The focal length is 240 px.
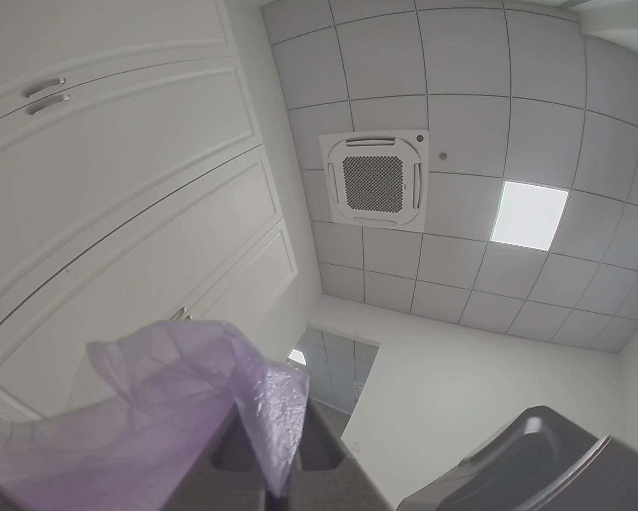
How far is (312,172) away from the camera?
2321 mm

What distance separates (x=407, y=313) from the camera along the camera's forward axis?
2879mm

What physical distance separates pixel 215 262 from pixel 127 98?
642mm

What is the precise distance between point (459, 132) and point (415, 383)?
7.310 ft

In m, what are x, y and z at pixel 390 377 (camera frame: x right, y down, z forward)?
(0.761, 1.235, 2.324)

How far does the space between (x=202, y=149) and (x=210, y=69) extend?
0.313 meters

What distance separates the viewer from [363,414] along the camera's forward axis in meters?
2.087

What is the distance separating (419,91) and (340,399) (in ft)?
20.728

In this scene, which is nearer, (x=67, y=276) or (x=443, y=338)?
(x=67, y=276)

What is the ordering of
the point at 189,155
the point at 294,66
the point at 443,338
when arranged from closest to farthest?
the point at 189,155, the point at 294,66, the point at 443,338

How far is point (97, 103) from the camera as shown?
39.0cm

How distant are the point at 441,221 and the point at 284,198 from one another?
1411 millimetres

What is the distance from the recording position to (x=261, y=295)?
1.187m

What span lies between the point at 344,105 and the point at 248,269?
1558 mm

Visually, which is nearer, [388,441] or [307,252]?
[388,441]

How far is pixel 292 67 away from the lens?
1.731 m

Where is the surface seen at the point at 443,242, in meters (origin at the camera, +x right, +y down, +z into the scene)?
(1.137, -0.118, 2.135)

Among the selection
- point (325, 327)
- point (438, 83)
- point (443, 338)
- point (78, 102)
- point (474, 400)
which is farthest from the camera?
point (325, 327)

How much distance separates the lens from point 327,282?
3.200 meters

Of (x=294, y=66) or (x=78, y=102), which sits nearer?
(x=78, y=102)

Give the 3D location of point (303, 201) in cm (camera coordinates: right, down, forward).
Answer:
(-15.6, -56.7, 253.6)

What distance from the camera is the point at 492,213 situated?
5.844 feet

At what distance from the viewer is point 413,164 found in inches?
70.80
